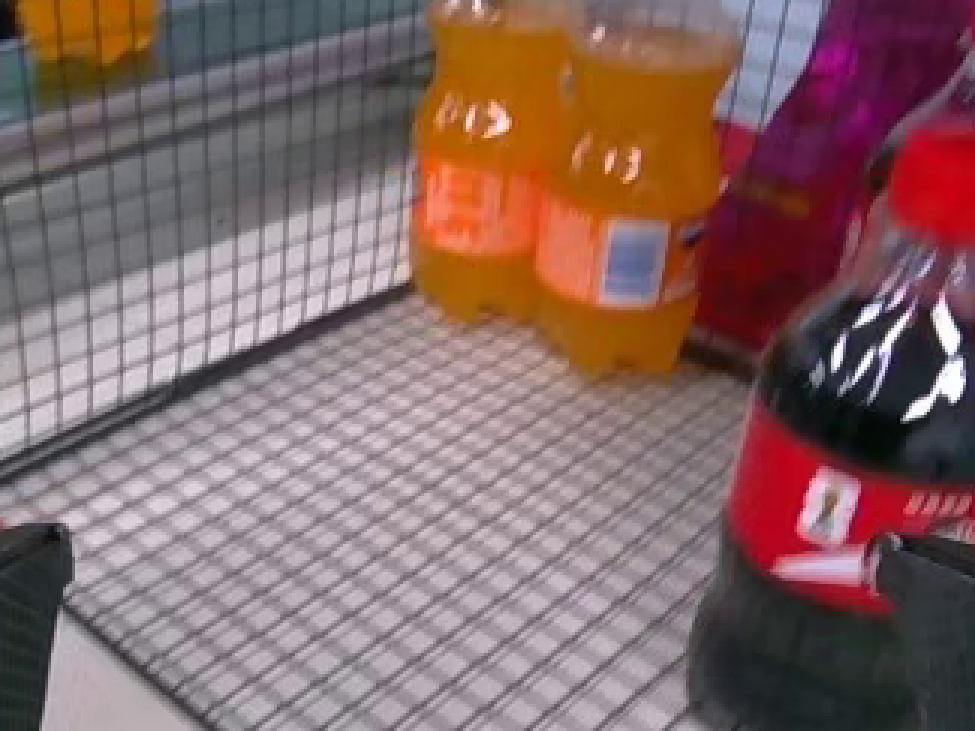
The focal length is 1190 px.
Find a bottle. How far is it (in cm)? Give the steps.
Location: (639, 178)
Edges: (580, 125), (716, 151)
Apparent size = √((716 − 580)² + (151 − 125)²) = 138 px
Physical size ≈ 4.8 cm
Distance = focal length × physical size / apparent size = 1190 × 4.8 / 138 = 41.4 cm
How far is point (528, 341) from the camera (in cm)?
48.3
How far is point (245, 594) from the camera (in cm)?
36.2
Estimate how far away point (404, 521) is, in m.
0.392
